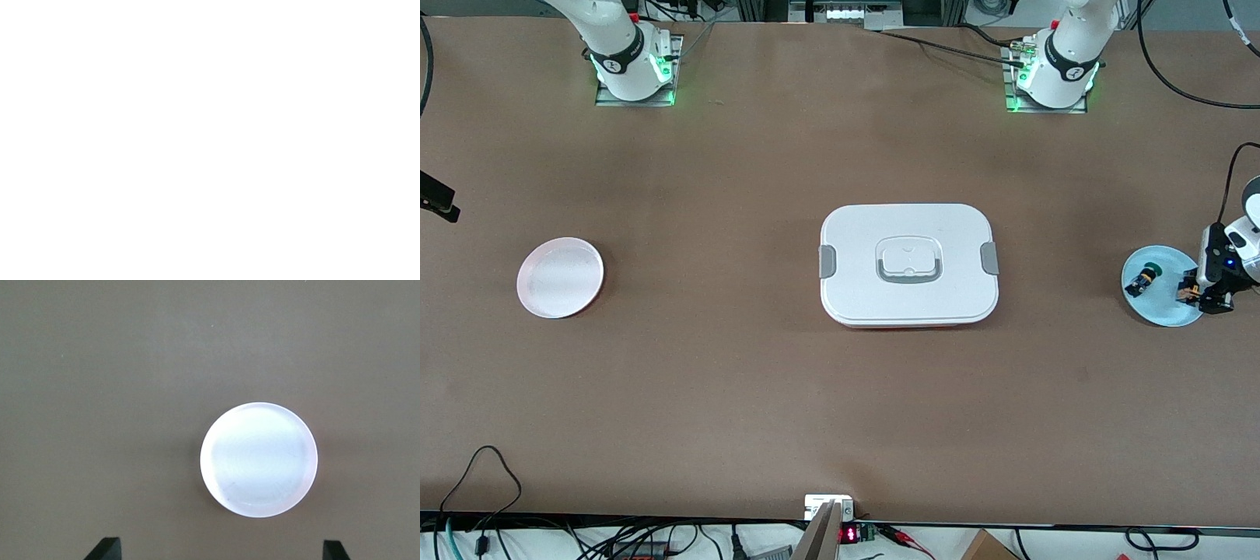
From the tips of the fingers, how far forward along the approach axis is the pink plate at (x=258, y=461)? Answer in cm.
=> Approximately 38.3 cm.
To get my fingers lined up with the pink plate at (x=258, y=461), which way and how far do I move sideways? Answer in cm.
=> 3.3 cm to the right.
